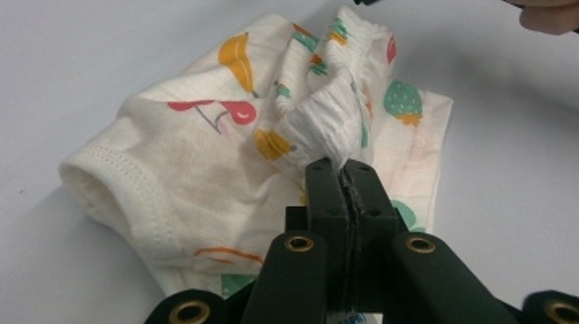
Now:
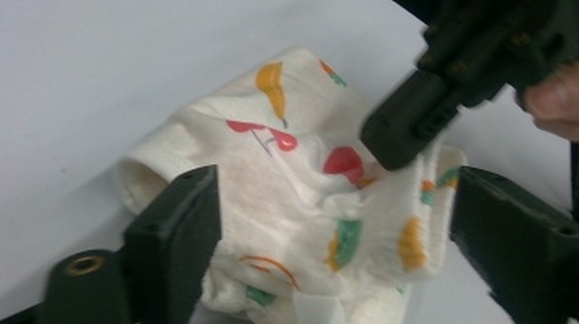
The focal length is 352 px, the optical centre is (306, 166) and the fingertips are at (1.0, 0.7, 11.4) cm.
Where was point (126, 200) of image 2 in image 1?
[88, 210]
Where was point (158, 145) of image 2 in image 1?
[96, 143]
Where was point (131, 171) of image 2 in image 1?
[79, 178]
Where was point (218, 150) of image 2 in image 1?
[156, 135]
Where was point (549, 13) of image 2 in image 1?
out of view
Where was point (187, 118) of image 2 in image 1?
[130, 107]
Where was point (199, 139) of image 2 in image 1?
[141, 128]
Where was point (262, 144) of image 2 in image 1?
[208, 120]
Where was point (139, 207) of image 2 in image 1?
[100, 214]
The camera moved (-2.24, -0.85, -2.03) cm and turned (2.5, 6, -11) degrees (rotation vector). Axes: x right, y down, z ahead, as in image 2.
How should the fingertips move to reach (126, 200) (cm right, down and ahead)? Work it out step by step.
Match in image 1: (88, 210)
Lens distortion: small
Corrected for the turn = (88, 210) rotated by (-2.5, -6, 11) degrees = (26, 180)
Shift in x = 26 - 126 = -100 px
Pixels from centre = 26 - 306 = -280 px
Depth = (focal length * move right - pixels from centre * move ahead) / shift = (352 * (-2.24) - (-280) * (-2.03)) / (-100) = (-788.48 - 568.4) / (-100) = -1356.88 / (-100) = 13.6 cm
Right of the camera = (x - centre x) * depth / focal length = (126 - 306) * 13.6 / 352 = -7.0 cm
Down from the camera = (y - centre y) * depth / focal length = (200 - 166) * 13.6 / 352 = 1.3 cm
From the fingertips = (right, down, depth) - fingertips = (-7.0, 1.3, 13.6) - (1.0, 0.7, 11.4) = (-8.0, 0.6, 2.2) cm
Between the fingers? no
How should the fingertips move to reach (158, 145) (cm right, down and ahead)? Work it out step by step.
Match in image 1: (96, 143)
Lens distortion: small
Corrected for the turn = (96, 143) rotated by (-2.5, -6, 11) degrees = (51, 111)
Shift in x = 51 - 158 = -107 px
Pixels from centre = 51 - 306 = -255 px
Depth = (focal length * move right - pixels from centre * move ahead) / shift = (352 * (-2.24) - (-255) * (-2.03)) / (-107) = (-788.48 - 517.65) / (-107) = -1306.13 / (-107) = 12.2 cm
Right of the camera = (x - centre x) * depth / focal length = (158 - 306) * 12.2 / 352 = -5.1 cm
Down from the camera = (y - centre y) * depth / focal length = (145 - 166) * 12.2 / 352 = -0.7 cm
From the fingertips = (right, down, depth) - fingertips = (-5.1, -0.7, 12.2) - (1.0, 0.7, 11.4) = (-6.1, -1.4, 0.8) cm
Between the fingers? no
